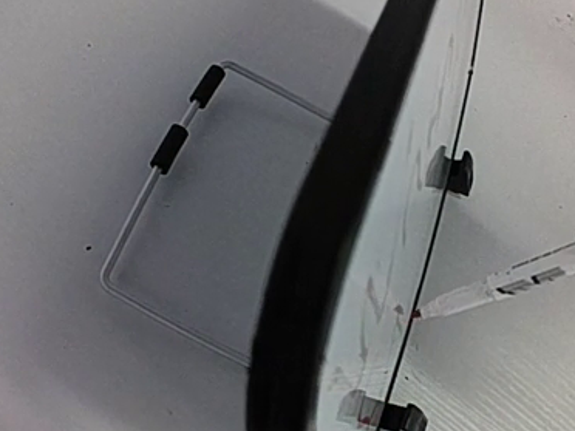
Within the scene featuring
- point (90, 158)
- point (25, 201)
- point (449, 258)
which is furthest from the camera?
point (449, 258)

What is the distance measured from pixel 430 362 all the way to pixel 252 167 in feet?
0.479

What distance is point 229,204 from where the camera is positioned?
0.930 ft

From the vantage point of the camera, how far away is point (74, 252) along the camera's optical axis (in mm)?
251

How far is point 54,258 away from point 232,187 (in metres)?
0.103

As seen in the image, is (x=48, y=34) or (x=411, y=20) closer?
(x=411, y=20)

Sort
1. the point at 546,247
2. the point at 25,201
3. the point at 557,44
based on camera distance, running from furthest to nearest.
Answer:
the point at 557,44 → the point at 546,247 → the point at 25,201

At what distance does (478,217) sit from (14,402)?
28.3cm

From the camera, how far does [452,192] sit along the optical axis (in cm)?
32.2

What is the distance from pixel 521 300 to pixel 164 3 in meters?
0.308

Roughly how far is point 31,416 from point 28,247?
0.275 ft

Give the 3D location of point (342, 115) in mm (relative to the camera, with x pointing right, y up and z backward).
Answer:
(6, 10, -53)

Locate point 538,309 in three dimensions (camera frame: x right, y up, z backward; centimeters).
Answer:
(15.5, -5.9, -29.7)

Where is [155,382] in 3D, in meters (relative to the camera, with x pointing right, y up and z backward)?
(-0.062, -0.077, -0.232)

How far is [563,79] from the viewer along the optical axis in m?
0.412

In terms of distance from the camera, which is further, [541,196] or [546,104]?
[546,104]

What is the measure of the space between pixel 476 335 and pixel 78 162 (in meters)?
0.243

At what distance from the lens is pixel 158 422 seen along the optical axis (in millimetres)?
224

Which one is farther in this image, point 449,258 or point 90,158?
point 449,258

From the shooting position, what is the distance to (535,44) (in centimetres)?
42.5

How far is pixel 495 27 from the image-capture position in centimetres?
42.0

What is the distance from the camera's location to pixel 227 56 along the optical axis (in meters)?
0.331

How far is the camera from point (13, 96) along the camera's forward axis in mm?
283
